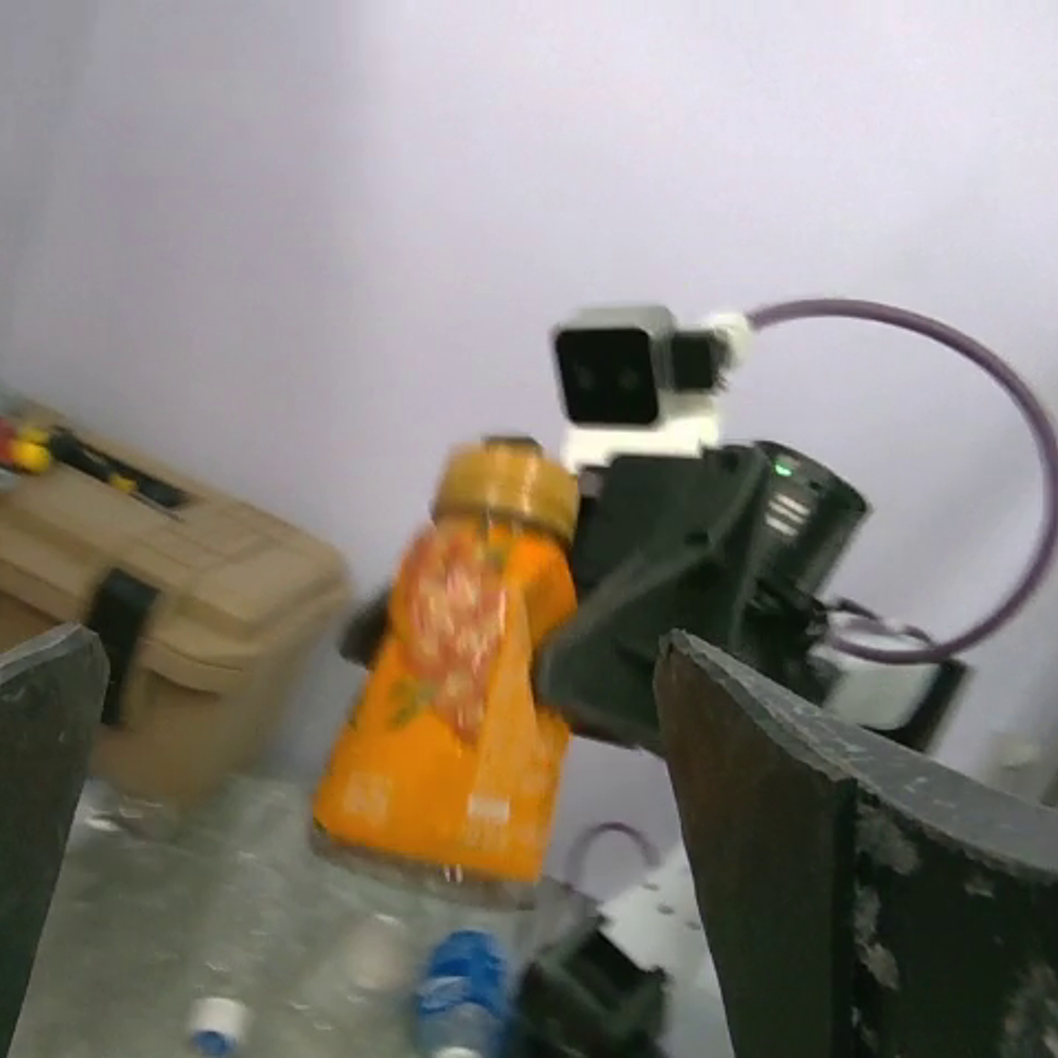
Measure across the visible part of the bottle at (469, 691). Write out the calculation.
Real size: about 12.5 cm
Edges: (414, 881), (540, 449)
Size in pixels = sqrt((540 - 414)^2 + (881 - 449)^2) = 450 px
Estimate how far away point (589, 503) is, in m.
0.344
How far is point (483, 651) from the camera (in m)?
0.234
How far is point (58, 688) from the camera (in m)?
0.129
